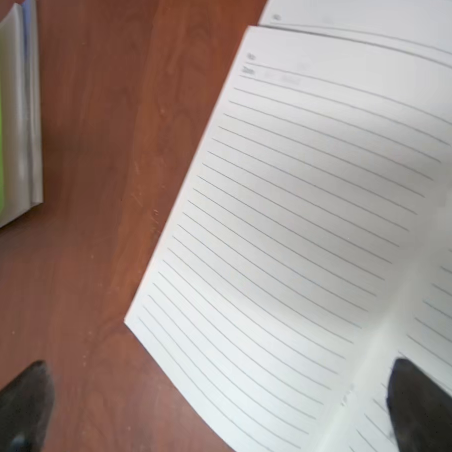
From one end to the other, the lined page located at (316, 185) is roughly 0.209 m.
The physical width of the lined page located at (316, 185) comes out to 0.128 m.
